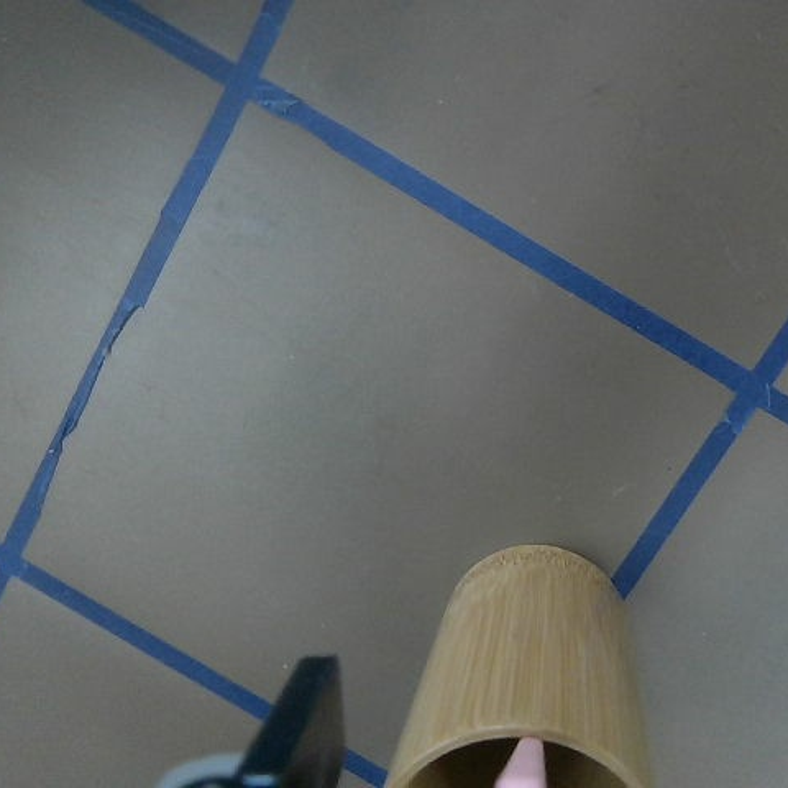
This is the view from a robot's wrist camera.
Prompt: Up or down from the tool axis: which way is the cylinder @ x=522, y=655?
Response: down

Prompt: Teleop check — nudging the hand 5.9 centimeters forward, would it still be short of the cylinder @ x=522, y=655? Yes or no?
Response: yes

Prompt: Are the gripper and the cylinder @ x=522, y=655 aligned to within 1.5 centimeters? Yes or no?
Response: no

